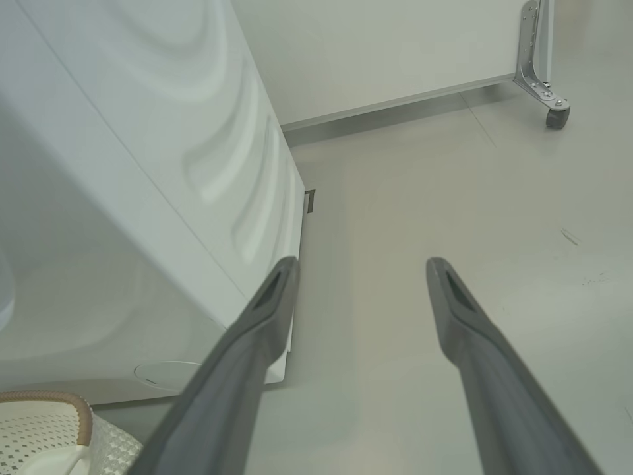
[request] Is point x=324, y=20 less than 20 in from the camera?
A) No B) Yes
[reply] A) No
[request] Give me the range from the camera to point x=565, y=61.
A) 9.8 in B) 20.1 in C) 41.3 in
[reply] C) 41.3 in
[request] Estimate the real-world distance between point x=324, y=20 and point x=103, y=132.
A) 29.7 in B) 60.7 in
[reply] A) 29.7 in
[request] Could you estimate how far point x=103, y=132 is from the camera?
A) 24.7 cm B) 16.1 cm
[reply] A) 24.7 cm
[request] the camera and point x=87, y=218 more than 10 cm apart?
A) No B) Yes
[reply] B) Yes
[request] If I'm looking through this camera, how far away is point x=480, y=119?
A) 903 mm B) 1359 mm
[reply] A) 903 mm
